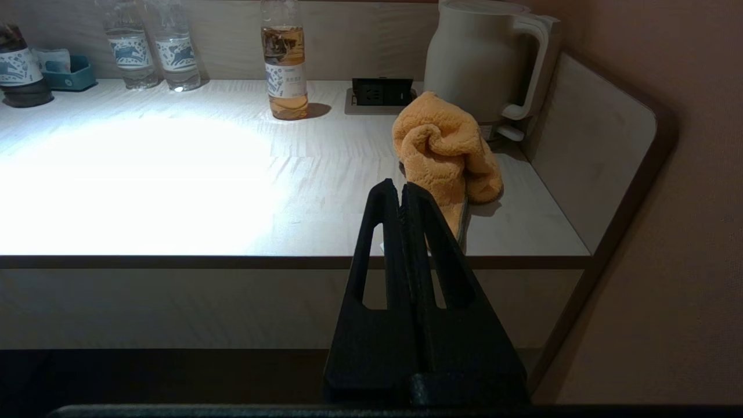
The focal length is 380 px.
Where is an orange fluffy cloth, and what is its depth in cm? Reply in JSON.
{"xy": [442, 150], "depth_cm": 40.2}
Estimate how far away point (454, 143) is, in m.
0.399
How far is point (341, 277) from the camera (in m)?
0.399
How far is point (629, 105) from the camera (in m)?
0.334
